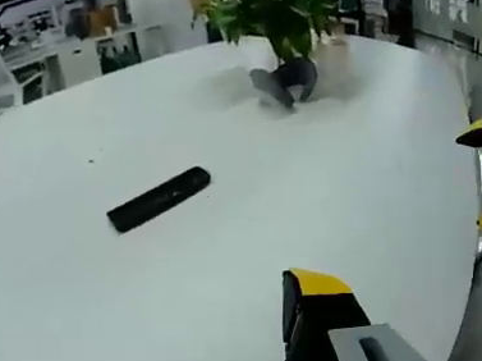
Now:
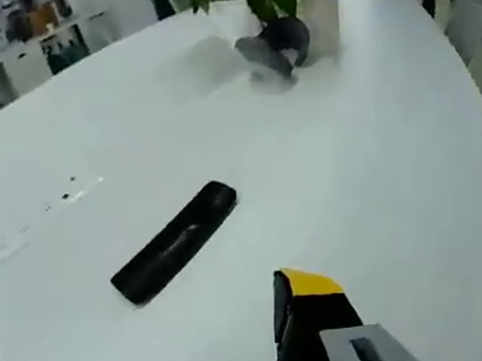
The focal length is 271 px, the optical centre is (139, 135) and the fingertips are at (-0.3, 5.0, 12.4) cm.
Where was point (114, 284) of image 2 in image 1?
[108, 216]
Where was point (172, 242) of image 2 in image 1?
[157, 198]
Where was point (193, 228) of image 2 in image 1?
[175, 194]
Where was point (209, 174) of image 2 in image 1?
[198, 164]
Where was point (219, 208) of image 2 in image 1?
[195, 184]
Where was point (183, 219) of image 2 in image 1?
[168, 186]
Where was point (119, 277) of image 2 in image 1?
[113, 212]
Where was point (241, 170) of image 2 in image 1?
[222, 166]
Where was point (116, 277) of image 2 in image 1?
[111, 212]
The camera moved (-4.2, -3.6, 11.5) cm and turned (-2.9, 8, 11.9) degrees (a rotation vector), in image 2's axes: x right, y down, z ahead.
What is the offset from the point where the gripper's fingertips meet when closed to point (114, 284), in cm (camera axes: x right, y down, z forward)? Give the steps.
In image 1: (108, 216)
Lens distortion: too large to triangulate
Estimated depth ≈ 21.8 cm
Right of the camera ≈ -2.3 cm
Down from the camera ≈ 13.5 cm
From the fingertips = (right, down, depth) - fingertips = (-2.3, 13.5, 21.8) - (-0.3, 5.0, 12.4) = (-2.0, 8.5, 9.4) cm
Between the fingers? no
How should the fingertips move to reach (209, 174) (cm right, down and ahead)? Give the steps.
In image 1: (198, 164)
Lens distortion: small
With the camera's turn undone = (198, 164) rotated by (2.9, -8, -11.9) degrees = (163, 141)
Shift in x = 163 - 209 = -46 px
Pixels from centre = 163 - 139 = 24 px
Depth = (focal length · move right - pixels from centre · move ahead) / shift = (271 · (-4.2) - 24 · 11.5) / (-46) = (-1138.2 - 276) / (-46) = -1414.2 / (-46) = 30.7 cm
Right of the camera ≈ 8.1 cm
Down from the camera ≈ 4.6 cm
From the fingertips = (right, down, depth) - fingertips = (8.1, 4.6, 30.7) - (-0.3, 5.0, 12.4) = (8.4, -0.4, 18.3) cm
Between the fingers? no
